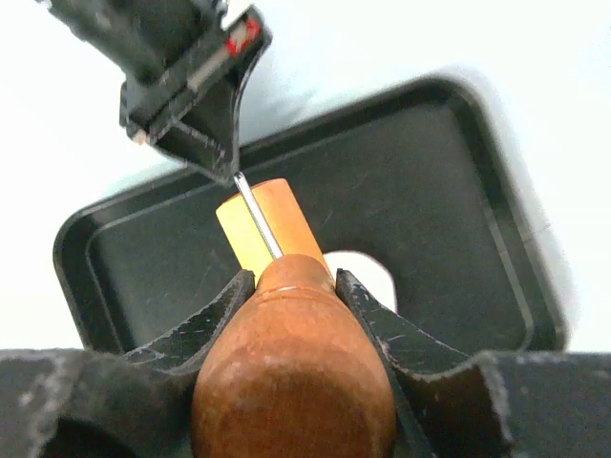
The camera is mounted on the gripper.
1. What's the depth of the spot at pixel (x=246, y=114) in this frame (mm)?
The depth is 328 mm.
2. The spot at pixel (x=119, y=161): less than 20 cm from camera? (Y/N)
N
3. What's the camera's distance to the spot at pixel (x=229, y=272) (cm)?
The camera is 32.7 cm from the spot at pixel (x=229, y=272).
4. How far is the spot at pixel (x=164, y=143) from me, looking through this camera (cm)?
26.0 cm from the camera.
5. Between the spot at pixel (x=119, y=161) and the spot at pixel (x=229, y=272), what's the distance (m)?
Looks like 0.127 m.
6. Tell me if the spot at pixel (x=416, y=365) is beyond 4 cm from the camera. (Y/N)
Y
